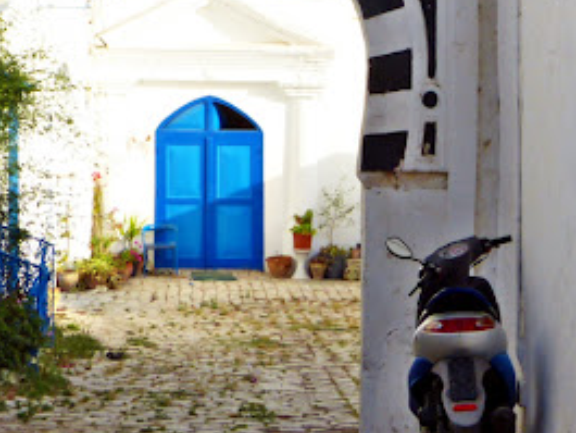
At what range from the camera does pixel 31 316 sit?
13411 millimetres

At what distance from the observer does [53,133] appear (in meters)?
17.9

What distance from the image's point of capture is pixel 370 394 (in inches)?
359

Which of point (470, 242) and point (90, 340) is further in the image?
point (90, 340)

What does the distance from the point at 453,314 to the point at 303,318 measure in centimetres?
953

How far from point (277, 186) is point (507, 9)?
43.6 ft

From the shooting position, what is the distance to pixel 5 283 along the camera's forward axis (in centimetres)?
1434

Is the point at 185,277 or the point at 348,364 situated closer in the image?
the point at 348,364

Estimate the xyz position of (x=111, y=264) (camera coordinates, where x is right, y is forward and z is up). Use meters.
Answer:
(-1.93, 20.06, -0.52)

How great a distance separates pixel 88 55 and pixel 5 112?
632 centimetres

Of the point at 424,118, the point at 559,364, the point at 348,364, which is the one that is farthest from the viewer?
the point at 348,364

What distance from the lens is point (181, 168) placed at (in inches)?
871

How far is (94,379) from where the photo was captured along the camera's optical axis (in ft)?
42.1

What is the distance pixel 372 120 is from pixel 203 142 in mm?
12993

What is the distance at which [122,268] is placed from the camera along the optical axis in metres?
20.6

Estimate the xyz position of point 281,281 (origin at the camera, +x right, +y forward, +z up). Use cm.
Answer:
(-7, 2104, -76)

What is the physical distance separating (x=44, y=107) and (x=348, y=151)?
18.8 ft

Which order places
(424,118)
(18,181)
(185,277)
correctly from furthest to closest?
(185,277), (18,181), (424,118)

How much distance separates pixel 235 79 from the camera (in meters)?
22.1

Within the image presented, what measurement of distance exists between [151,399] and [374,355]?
3.01 metres

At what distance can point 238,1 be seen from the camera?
22.0 m

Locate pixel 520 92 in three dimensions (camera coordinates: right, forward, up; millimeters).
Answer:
(1102, 8514, 588)
